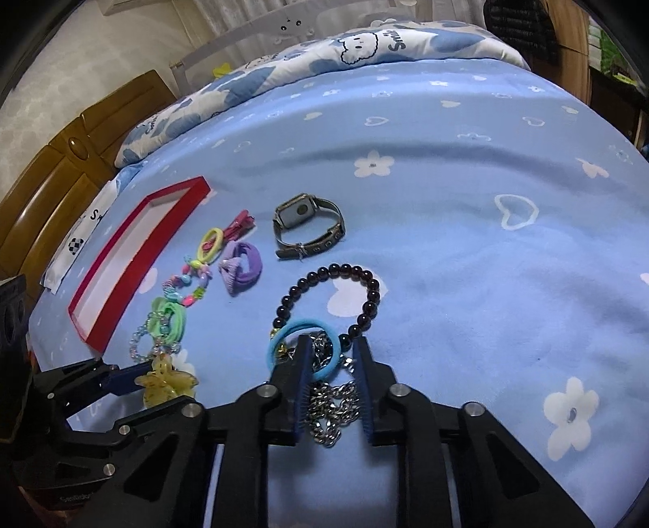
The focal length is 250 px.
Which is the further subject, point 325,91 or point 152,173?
point 152,173

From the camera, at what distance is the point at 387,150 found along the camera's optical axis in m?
0.245

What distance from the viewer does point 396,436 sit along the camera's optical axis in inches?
2.53

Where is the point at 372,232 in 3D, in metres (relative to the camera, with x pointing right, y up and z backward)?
(0.032, 0.033, -0.178)

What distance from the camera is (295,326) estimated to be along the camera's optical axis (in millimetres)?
134

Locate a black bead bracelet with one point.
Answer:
(333, 297)

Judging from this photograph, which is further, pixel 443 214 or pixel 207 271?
pixel 207 271

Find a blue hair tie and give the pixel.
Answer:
(334, 338)

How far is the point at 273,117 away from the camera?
1.510 feet

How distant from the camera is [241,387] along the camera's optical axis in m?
0.133

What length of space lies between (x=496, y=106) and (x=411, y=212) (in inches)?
12.60

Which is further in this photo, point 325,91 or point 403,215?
point 325,91

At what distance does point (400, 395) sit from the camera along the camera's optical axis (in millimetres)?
74

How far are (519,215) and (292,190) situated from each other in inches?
8.46

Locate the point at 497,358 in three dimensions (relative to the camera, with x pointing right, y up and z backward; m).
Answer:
(0.082, -0.039, -0.097)

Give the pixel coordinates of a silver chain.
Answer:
[333,402]

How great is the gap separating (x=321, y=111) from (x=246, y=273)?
375 millimetres

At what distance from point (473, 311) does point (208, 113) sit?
1.151 metres

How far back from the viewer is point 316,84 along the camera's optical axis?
584mm

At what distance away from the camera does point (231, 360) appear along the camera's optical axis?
146 millimetres
